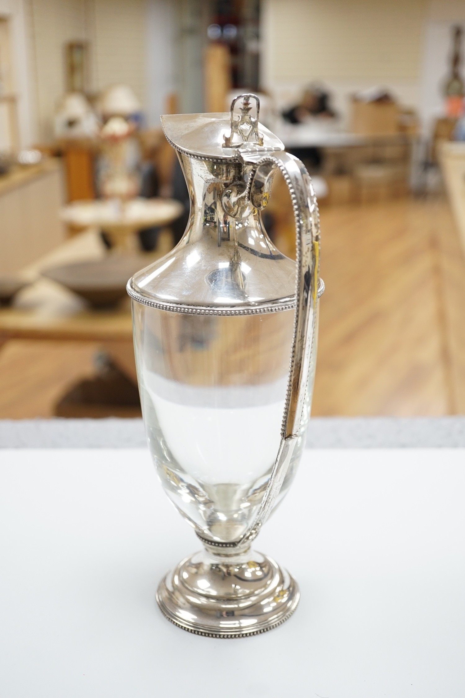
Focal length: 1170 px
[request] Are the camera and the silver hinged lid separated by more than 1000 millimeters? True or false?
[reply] false
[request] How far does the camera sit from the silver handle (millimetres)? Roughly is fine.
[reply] 619 millimeters
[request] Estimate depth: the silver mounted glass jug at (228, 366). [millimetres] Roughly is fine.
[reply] 660 millimeters
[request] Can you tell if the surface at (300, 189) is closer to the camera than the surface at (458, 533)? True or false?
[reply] true
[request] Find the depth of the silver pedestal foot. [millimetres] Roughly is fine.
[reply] 712 millimeters
